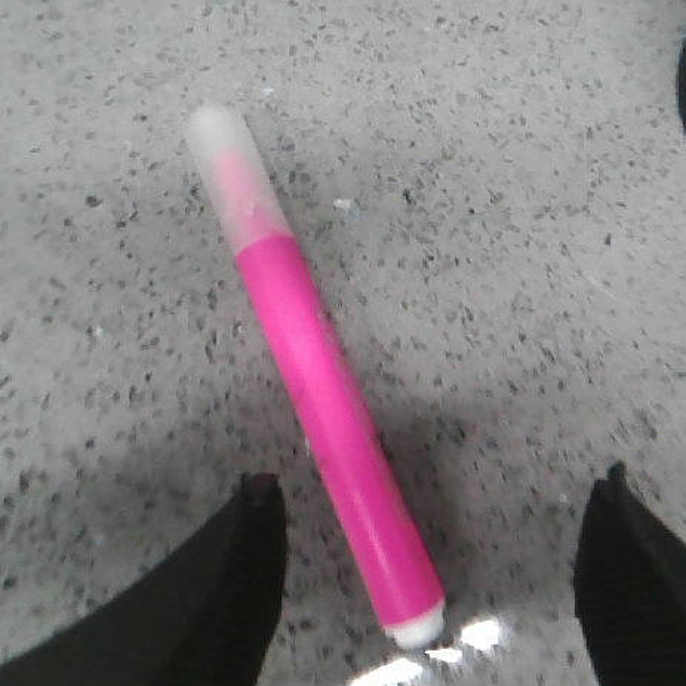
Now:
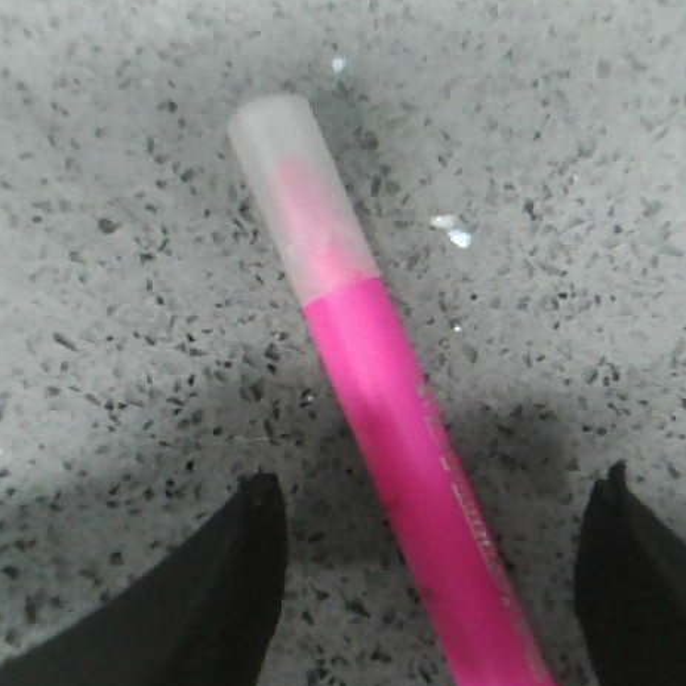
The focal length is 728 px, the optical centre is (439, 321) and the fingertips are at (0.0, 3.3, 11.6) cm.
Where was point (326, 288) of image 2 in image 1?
[251, 239]
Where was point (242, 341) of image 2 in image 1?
[189, 286]
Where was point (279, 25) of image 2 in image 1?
[223, 63]
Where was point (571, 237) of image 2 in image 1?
[438, 217]
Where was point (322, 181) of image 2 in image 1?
[250, 167]
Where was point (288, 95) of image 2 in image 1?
[228, 108]
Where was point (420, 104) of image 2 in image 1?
[326, 120]
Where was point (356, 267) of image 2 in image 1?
[274, 227]
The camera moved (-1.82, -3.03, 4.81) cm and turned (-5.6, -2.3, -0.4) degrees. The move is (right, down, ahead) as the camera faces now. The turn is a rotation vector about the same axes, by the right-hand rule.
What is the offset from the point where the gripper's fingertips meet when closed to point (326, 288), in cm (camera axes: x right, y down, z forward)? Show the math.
Match in image 1: (251, 239)
Lens distortion: small
With the camera's turn undone = (251, 239) rotated by (5.6, 2.3, 0.4) degrees = (280, 166)
Parallax in y = 166 - 288 = -122 px
Pixels from centre = 166 - 321 = -155 px
Depth = (focal length * move down - pixels from centre * move ahead) / parallax = (728 * (-3.03) - (-155) * 4.81) / (-122) = (-2205.84 - (-745.55)) / (-122) = -1460.29 / (-122) = 12.0 cm
Right of the camera = (x - centre x) * depth / focal length = (326 - 439) * 12.0 / 728 = -1.9 cm
Down from the camera = (y - centre y) * depth / focal length = (288 - 321) * 12.0 / 728 = -0.5 cm
From the fingertips = (right, down, depth) - fingertips = (-1.9, -0.5, 12.0) - (0.0, 3.3, 11.6) = (-1.9, -3.8, 0.4) cm
Between the fingers? no
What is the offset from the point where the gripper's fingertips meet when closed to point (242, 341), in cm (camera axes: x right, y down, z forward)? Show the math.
Match in image 1: (189, 286)
Lens distortion: small
With the camera's turn undone = (189, 286) rotated by (5.6, 2.3, 0.4) degrees = (220, 213)
Parallax in y = 213 - 341 = -128 px
Pixels from centre = 213 - 321 = -108 px
Depth = (focal length * move down - pixels from centre * move ahead) / parallax = (728 * (-3.03) - (-108) * 4.81) / (-128) = (-2205.84 - (-519.48)) / (-128) = -1686.36 / (-128) = 13.2 cm
Right of the camera = (x - centre x) * depth / focal length = (242 - 439) * 13.2 / 728 = -3.6 cm
Down from the camera = (y - centre y) * depth / focal length = (341 - 321) * 13.2 / 728 = 0.4 cm
From the fingertips = (right, down, depth) - fingertips = (-3.6, 0.4, 13.2) - (0.0, 3.3, 11.6) = (-3.6, -2.9, 1.6) cm
Between the fingers? no
